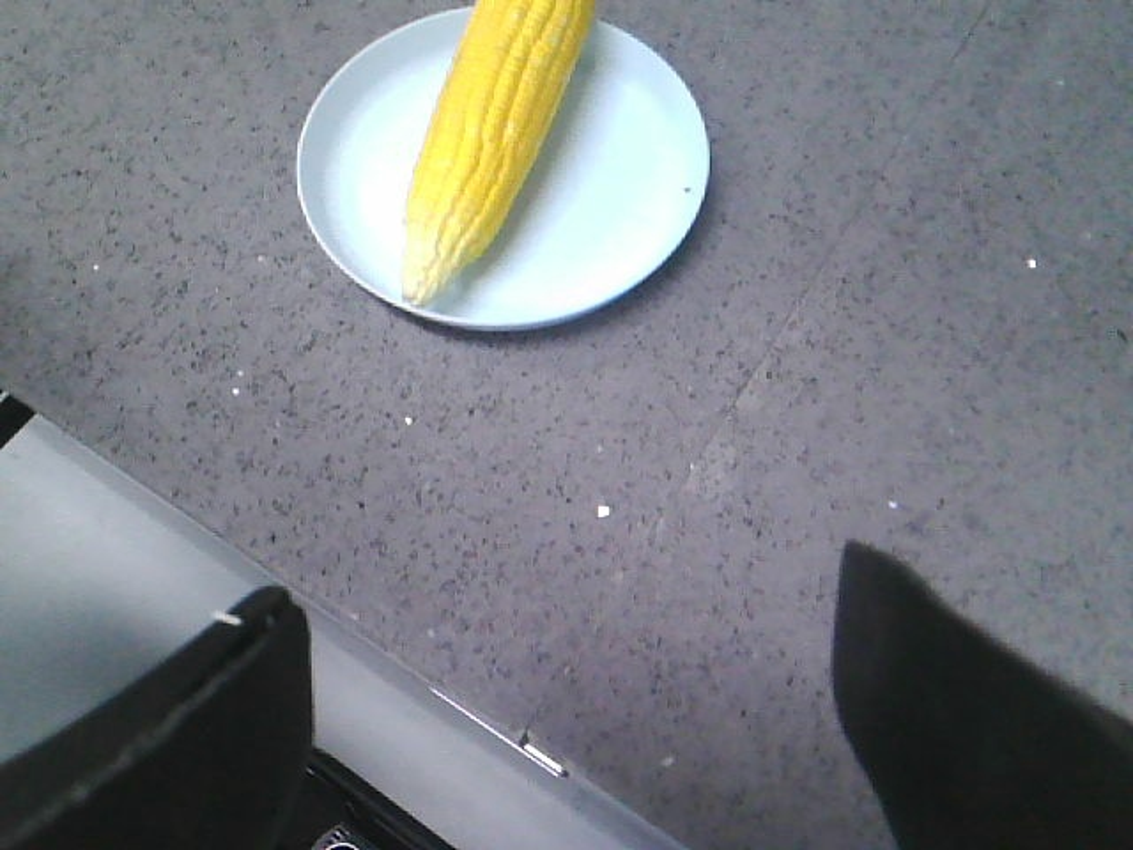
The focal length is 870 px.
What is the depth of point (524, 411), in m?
0.359
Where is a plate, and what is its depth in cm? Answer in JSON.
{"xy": [611, 195], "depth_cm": 40.3}
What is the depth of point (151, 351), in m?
0.371
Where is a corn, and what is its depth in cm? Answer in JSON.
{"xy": [521, 45], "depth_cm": 37.0}
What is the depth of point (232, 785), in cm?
9.2
